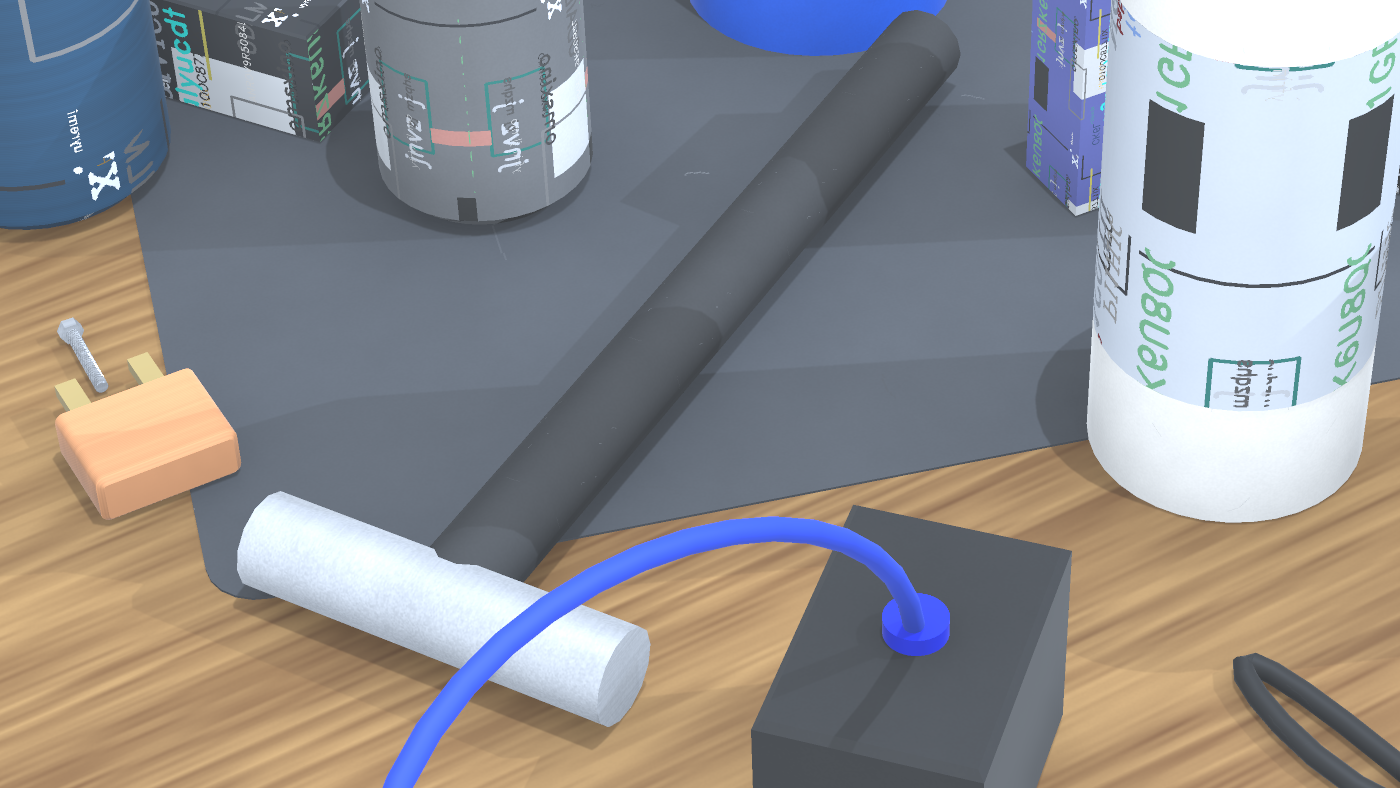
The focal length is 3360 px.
[request] Could you tell me how far apart the hammer at [598, 422] and the point at [1077, 211] really are?
[reply] 0.182 m
[request] What depth does the camera see the hammer at [598, 422] at?
[reply] 0.908 m
[request] So how far away from us is the point at [441, 141] in this picture?
[reply] 0.988 m
[request] depth from camera for the charger at [145, 439]
[reply] 0.921 m
